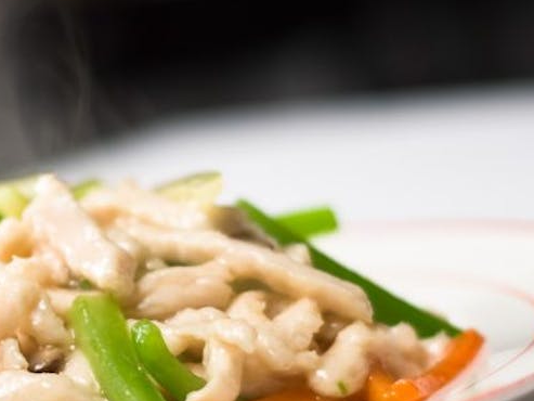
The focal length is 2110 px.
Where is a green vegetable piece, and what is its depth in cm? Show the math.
Position in the image: (374, 290)
Edge pixels: (236, 205), (454, 335)
Span in pixels = sqrt((454 - 236)^2 + (335 - 205)^2) = 254 px
True span ≈ 5.0 cm
Depth = focal length * true span / span in pixels = 2110 * 5.0 / 254 = 41.5 cm
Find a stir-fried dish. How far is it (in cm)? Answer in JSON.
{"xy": [3, 370], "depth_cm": 38.0}
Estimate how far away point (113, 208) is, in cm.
42.7
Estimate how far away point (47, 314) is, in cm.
38.5
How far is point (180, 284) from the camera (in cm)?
40.0
